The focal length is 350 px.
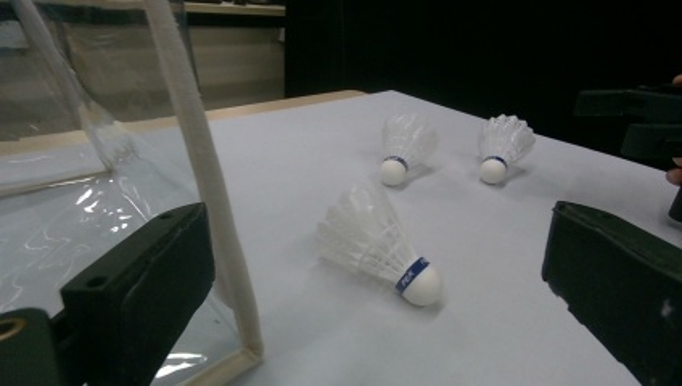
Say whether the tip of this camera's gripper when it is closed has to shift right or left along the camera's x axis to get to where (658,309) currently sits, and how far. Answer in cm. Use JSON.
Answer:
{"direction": "right", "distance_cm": 4.5}

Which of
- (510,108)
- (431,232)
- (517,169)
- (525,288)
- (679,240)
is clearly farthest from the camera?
(510,108)

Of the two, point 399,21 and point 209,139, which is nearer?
point 209,139

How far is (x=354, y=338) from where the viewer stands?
185 mm

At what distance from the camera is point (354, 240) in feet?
0.686

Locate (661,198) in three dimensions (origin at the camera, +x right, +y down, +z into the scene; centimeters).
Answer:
(35.2, 0.7, 37.8)

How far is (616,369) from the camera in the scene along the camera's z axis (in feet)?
0.608

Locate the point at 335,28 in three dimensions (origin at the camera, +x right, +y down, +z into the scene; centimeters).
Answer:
(-1.7, -62.4, 131.9)

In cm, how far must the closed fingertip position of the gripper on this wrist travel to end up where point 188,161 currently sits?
6.5

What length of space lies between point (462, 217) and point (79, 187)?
1.062 ft

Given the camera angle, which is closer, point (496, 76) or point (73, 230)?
point (73, 230)

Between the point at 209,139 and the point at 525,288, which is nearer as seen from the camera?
the point at 209,139

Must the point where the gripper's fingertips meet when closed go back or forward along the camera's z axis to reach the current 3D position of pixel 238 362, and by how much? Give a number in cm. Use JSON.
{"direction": "forward", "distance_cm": 4.7}

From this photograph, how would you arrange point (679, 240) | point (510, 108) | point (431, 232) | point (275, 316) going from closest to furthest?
point (275, 316) → point (431, 232) → point (679, 240) → point (510, 108)

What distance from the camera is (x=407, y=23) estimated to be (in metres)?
1.046

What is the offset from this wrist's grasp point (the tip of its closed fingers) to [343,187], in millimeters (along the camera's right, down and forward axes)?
(-7, -11, 217)

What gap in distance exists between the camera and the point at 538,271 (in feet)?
0.825

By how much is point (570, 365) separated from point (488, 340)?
0.042m

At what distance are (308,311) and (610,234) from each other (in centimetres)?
15.9

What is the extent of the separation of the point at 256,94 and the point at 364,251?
1578 mm

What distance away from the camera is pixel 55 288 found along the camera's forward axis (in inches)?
7.72

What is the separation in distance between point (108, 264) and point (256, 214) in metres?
0.217

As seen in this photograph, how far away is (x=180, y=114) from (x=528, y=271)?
24.7 centimetres

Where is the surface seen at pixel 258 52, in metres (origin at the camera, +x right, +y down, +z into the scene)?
(-0.368, -0.633, 1.568)

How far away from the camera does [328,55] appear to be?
1384 millimetres

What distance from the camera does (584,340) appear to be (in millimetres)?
201

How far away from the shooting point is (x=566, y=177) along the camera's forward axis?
0.402m
